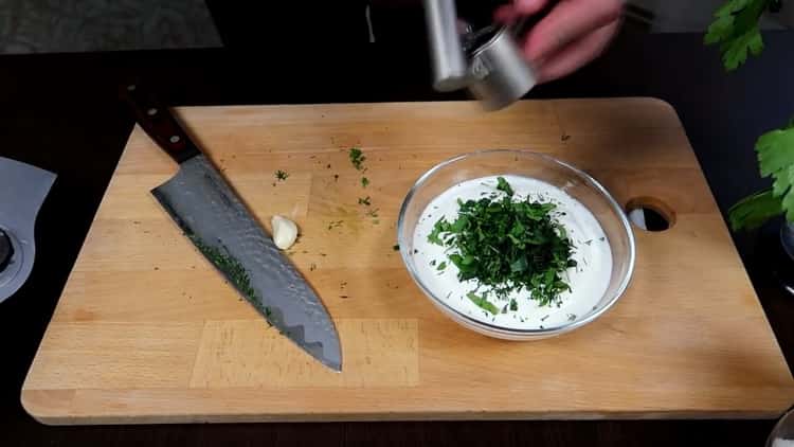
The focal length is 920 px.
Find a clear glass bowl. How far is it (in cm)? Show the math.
Location: (537, 172)
Endpoints: (408, 195), (634, 254)
Span in the image = √((634 − 408)² + (254 − 195)²) = 234 px
Physical span ≈ 20.3 cm
Distance from the camera = focal length × physical span / span in the image = 920 × 20.3 / 234 = 79.8 cm
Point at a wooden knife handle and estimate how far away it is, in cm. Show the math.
Location: (159, 123)
Endpoints: (125, 84), (191, 158)
Span in the image = √((191 − 125)² + (158 − 84)²) = 99 px
Physical span ≈ 9.1 cm
Distance from the camera = focal length × physical span / span in the image = 920 × 9.1 / 99 = 84.6 cm
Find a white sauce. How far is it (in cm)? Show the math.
Location: (528, 308)
Endpoints: (414, 240), (611, 270)
Span in the image = √((611 − 414)² + (270 − 240)²) = 199 px
Physical span ≈ 16.2 cm
Distance from the camera = focal length × physical span / span in the image = 920 × 16.2 / 199 = 74.9 cm
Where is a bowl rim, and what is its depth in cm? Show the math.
Location: (497, 327)
Endpoints: (397, 221), (632, 272)
Span in the image = √((632 − 397)² + (272 − 221)²) = 240 px
Physical span ≈ 18.0 cm
Distance from the camera = focal length × physical span / span in the image = 920 × 18.0 / 240 = 69.0 cm
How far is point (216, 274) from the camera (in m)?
0.765
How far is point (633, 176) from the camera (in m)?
0.840
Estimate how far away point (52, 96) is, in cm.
96.2
